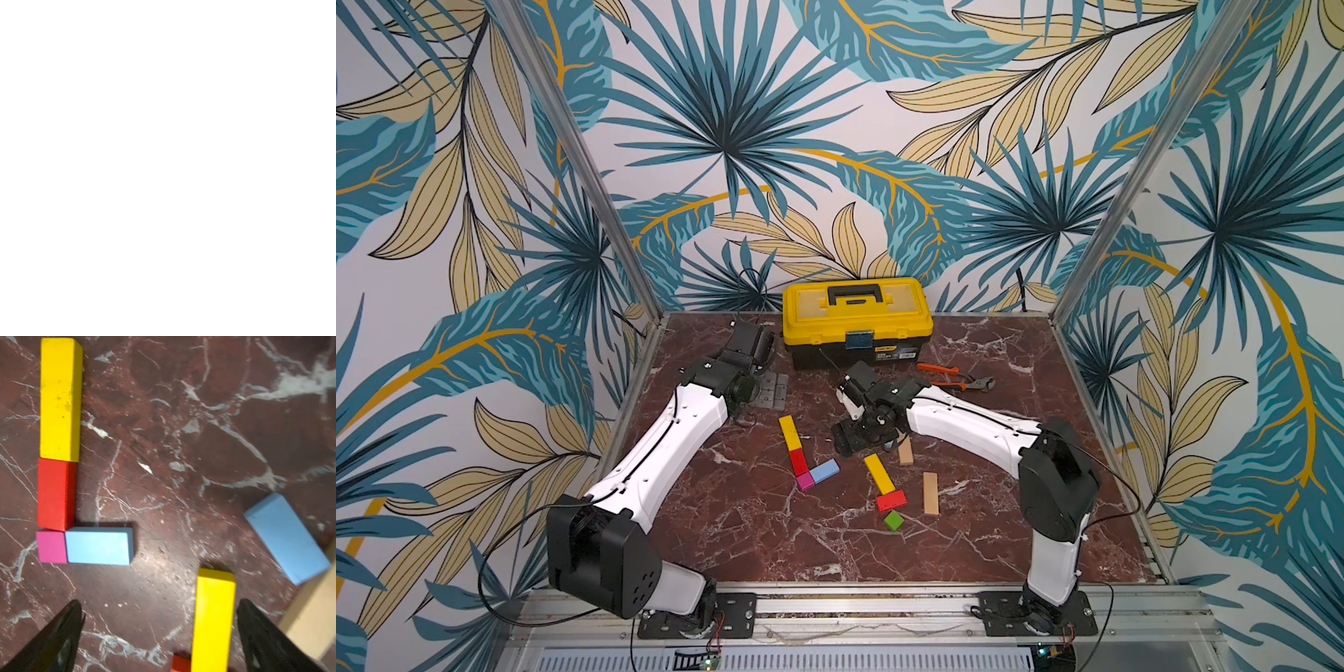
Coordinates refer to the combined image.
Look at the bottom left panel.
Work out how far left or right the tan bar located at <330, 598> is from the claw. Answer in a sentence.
I need to move sideways to line up with the tan bar located at <330, 598>, and the move is 12.7 cm right.
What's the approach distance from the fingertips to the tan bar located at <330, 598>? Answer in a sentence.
Moving straight along its axis, the tool tip reaches the level of the tan bar located at <330, 598> after 3.4 cm.
